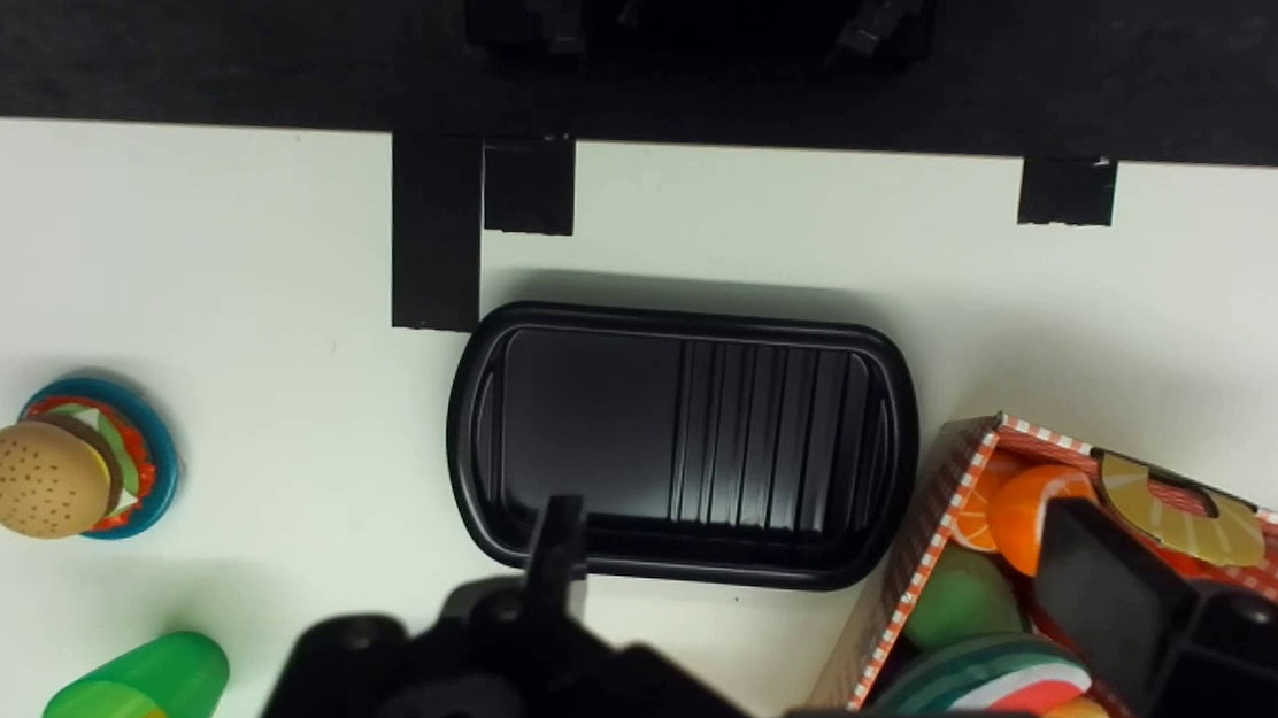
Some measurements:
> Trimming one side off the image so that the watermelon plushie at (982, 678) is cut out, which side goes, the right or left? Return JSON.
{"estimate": "right"}
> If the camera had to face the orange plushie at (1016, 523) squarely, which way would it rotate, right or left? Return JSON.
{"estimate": "right"}
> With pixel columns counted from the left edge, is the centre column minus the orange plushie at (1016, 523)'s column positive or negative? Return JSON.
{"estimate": "negative"}
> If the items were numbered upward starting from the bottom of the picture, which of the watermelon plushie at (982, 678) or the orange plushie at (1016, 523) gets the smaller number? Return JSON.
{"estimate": "the watermelon plushie"}
